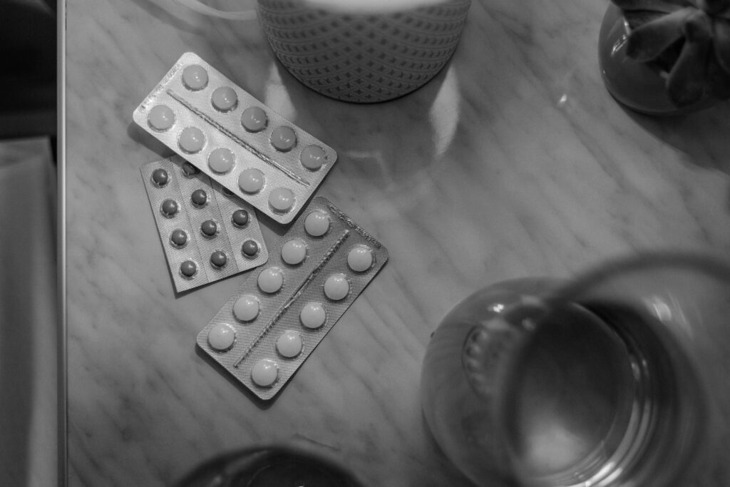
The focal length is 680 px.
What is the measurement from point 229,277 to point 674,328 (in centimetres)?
24

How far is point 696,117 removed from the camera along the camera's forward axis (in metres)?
0.40

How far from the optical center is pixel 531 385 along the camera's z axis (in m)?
0.30

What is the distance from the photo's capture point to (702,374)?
30cm

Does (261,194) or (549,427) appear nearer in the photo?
(549,427)

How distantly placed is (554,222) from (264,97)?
0.62ft

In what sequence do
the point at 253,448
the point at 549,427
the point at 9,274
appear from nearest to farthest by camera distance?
the point at 549,427 < the point at 253,448 < the point at 9,274

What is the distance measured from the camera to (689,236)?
1.31ft

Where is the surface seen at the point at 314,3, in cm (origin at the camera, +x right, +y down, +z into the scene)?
(-2, -11, 30)

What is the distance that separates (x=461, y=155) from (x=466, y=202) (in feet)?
0.09

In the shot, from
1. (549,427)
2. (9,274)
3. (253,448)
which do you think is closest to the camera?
(549,427)

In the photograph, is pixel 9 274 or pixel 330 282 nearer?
pixel 330 282

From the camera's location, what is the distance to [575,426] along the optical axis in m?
0.31

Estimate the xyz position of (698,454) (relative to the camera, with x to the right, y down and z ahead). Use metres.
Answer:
(0.15, 0.09, 0.30)

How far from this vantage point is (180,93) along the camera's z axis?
0.41 metres

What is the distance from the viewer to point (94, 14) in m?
0.41

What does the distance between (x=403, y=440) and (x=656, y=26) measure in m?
0.25

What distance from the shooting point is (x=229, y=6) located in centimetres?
42

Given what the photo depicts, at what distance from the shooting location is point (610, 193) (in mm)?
402

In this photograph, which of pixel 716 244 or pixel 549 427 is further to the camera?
pixel 716 244

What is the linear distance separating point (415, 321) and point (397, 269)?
32 millimetres

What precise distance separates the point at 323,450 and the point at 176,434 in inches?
3.3

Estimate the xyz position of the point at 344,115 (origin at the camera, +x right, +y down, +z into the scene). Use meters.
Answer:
(-0.01, -0.08, 0.41)
